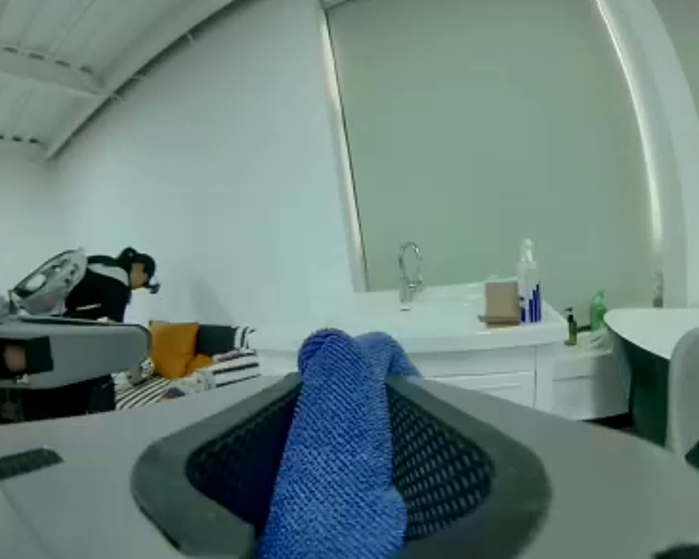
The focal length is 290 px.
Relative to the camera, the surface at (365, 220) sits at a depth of 149 cm.
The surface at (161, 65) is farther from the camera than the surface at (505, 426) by 157 cm.
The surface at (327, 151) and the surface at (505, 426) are 143 cm apart.
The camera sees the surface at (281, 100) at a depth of 135 cm.
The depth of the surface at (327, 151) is 132 cm.
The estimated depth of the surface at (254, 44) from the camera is 134 cm.
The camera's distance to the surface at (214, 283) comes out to 175 cm.
